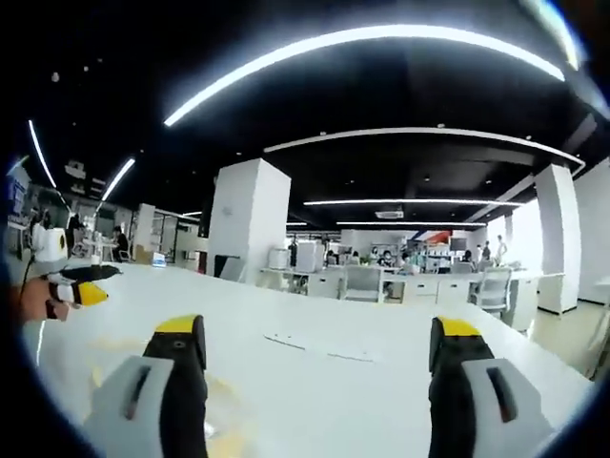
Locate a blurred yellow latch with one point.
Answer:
[225, 405]

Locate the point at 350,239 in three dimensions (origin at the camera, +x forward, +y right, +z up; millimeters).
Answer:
(5294, 903, -169)

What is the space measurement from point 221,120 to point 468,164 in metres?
4.393

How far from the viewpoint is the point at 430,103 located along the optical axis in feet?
6.128

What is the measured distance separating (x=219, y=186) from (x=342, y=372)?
4.059m

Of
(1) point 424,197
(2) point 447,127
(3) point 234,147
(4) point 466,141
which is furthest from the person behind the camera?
(1) point 424,197

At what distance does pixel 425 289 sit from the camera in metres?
2.014

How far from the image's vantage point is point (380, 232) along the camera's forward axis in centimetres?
508.6

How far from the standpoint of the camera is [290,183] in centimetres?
422.6

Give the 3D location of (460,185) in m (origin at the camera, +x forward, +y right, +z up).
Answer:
(3.657, 3.314, 1.079)

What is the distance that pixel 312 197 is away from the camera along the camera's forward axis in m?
5.310

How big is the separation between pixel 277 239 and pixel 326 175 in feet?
5.569

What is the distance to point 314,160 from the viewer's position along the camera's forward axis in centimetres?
366.1

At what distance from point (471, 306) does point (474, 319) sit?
243 mm

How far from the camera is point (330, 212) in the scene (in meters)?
5.400

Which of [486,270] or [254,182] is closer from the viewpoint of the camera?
[486,270]

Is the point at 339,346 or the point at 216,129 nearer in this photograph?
the point at 339,346

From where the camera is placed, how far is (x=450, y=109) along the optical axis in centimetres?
183.4
